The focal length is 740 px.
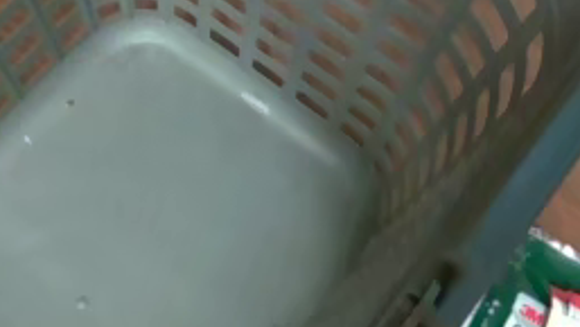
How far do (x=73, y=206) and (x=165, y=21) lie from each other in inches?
5.45

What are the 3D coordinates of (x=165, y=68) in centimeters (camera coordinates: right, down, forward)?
(-8.4, -6.4, 49.7)

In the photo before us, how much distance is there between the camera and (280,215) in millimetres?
467

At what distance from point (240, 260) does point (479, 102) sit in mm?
190

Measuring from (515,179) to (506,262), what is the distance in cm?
2.4

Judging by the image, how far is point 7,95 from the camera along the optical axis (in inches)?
17.90

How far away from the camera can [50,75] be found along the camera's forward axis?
0.479 meters

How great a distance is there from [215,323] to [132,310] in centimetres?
5.1

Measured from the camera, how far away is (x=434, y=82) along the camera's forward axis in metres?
0.352

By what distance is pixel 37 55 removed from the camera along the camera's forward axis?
455mm

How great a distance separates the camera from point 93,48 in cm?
49.2

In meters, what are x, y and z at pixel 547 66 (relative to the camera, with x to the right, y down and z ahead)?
(0.085, -0.032, 0.246)

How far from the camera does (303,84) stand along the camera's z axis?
0.461m

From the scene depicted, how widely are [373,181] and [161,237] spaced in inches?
5.45

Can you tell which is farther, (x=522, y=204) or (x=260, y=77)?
(x=260, y=77)

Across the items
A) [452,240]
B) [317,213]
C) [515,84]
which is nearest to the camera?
[452,240]

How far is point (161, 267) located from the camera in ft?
1.475

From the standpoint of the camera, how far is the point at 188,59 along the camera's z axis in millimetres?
499

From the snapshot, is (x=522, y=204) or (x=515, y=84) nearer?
(x=522, y=204)

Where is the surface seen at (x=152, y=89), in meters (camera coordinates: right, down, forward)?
(-0.092, -0.050, 0.490)

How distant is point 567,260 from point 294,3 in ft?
0.832

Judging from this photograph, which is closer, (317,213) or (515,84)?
(515,84)

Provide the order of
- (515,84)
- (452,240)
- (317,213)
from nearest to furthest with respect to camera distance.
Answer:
(452,240) < (515,84) < (317,213)
